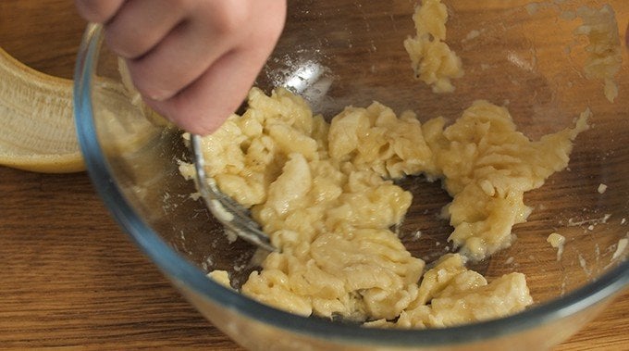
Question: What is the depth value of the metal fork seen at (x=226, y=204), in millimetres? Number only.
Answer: 540

